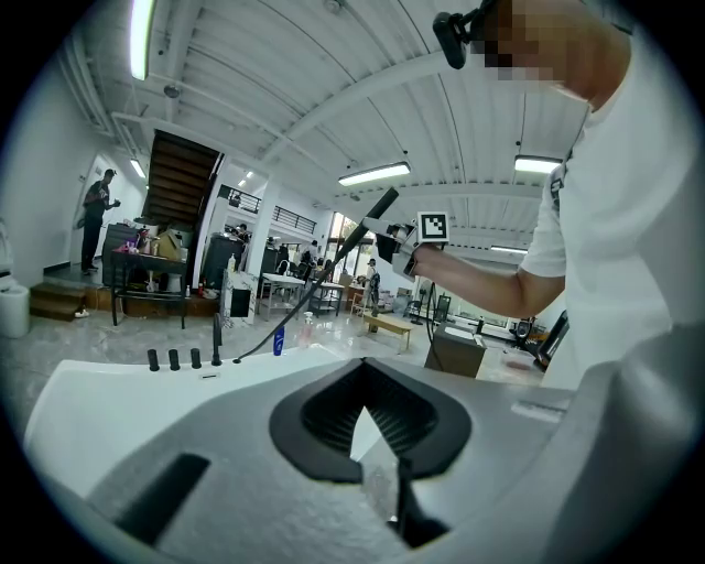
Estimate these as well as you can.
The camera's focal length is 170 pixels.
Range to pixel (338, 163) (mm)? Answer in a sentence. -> The camera sees pixel (338, 163) at a depth of 2534 millimetres.
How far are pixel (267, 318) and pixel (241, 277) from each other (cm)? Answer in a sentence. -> In the real scene, pixel (267, 318) and pixel (241, 277) are separated by 100.1 centimetres, point to point.
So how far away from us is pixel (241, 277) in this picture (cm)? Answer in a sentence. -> In camera coordinates, pixel (241, 277) has a depth of 213.7 centimetres.
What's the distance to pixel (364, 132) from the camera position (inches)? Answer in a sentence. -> Relative to the camera, pixel (364, 132) sits at a depth of 68.8 inches.
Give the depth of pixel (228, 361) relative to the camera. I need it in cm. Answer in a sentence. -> The z-distance from the camera to pixel (228, 361) is 68.0 centimetres.
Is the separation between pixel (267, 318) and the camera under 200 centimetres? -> Nope
